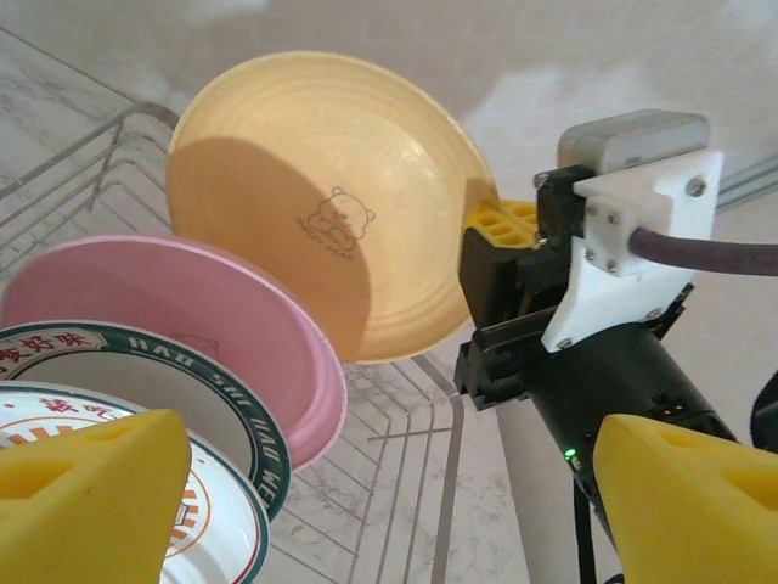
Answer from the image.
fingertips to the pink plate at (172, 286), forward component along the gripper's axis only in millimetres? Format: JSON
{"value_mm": 154}
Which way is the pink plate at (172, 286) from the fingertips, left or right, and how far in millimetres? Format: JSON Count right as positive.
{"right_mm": -121}
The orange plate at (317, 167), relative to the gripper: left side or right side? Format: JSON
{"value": "left"}
